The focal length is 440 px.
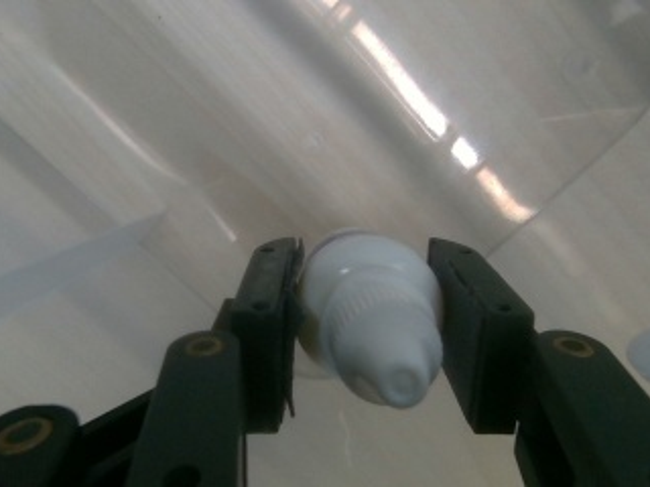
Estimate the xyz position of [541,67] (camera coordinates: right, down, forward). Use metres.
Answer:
(0.072, -0.059, 0.148)

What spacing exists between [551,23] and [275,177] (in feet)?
0.342

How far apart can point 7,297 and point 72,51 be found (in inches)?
3.63

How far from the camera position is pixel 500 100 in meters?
0.150

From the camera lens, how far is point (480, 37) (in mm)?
144

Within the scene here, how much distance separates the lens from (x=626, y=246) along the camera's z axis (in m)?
0.166

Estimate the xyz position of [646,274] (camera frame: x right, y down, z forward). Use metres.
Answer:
(0.123, 0.012, 0.169)

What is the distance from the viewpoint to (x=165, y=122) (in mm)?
147

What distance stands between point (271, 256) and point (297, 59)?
77 mm

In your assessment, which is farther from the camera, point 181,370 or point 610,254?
point 610,254

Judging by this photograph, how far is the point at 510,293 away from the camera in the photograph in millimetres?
81

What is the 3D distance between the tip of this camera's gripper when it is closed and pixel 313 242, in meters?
0.050

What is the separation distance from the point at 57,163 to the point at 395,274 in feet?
0.420

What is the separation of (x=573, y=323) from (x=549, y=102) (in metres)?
0.085

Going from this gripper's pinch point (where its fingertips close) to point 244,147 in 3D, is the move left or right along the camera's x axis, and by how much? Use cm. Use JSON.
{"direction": "left", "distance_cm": 3.5}

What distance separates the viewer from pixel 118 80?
0.143m

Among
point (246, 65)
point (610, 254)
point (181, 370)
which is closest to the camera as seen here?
point (181, 370)

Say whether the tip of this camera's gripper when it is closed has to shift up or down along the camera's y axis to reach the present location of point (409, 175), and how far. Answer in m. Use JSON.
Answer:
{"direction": "up", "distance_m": 0.032}

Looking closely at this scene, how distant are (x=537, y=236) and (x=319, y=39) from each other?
0.104m

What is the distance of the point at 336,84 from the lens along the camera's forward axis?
0.481 feet

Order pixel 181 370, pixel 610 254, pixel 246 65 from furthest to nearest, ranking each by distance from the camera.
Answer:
1. pixel 610 254
2. pixel 246 65
3. pixel 181 370

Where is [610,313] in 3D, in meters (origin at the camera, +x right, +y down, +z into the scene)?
(0.111, 0.027, 0.172)

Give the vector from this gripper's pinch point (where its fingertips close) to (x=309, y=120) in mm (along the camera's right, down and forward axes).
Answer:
(-13, -50, 37)

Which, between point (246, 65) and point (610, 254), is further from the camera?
point (610, 254)

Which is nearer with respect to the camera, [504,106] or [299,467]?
[504,106]

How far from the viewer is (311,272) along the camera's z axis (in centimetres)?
9.2

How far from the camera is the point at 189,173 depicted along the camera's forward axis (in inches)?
5.99
